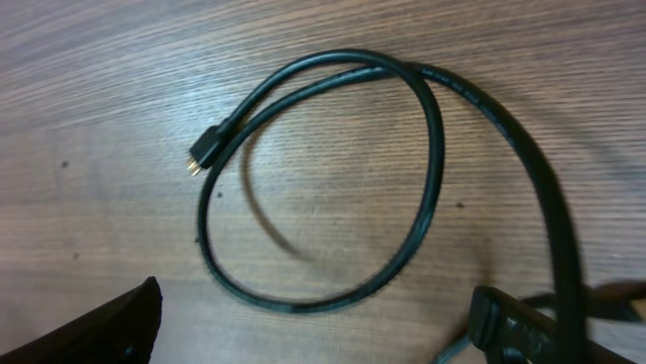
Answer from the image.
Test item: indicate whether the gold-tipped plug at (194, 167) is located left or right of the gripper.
left
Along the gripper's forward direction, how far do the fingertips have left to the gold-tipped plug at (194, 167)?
around 0.104 m
